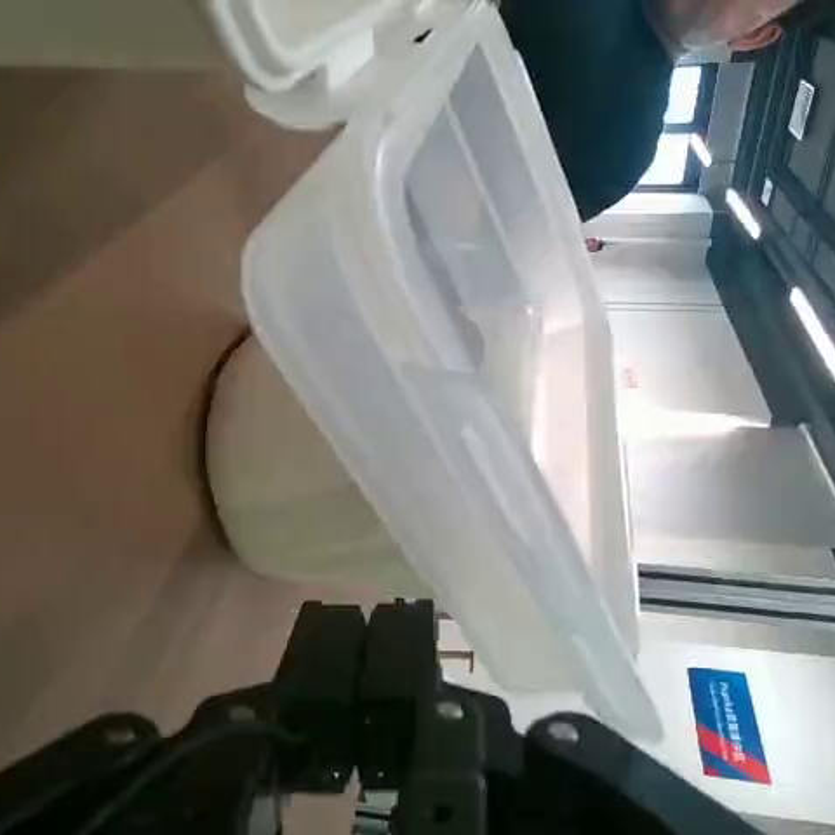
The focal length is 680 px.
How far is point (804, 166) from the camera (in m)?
5.147
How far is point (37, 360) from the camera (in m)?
0.194
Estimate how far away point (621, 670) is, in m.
0.135
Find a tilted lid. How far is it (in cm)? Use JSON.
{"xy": [465, 374], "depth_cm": 10.4}
